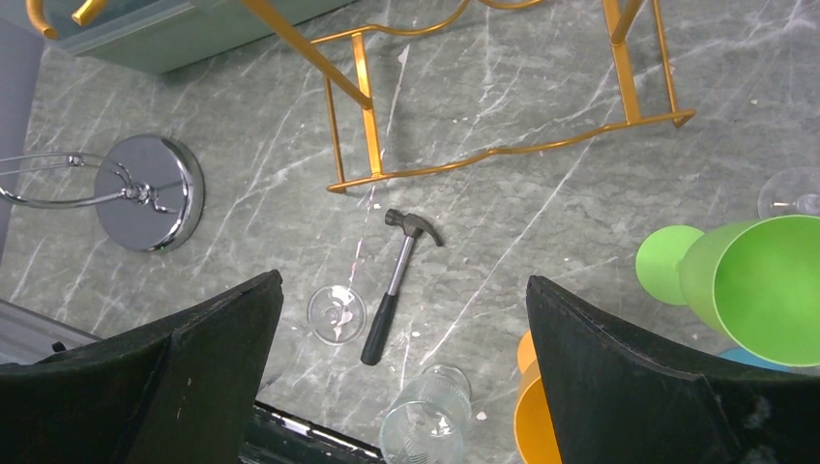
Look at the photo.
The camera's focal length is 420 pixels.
Input: If the green cup near (739, 271) and the hammer near (411, 222) are sorted by x with reverse=False, which ends up last, the green cup near (739, 271) or the hammer near (411, 222)?
Output: The green cup.
Input: Which way should the camera pan to push the green cup near (739, 271) out of the frame as quickly as possible: left or right?
Output: Left.
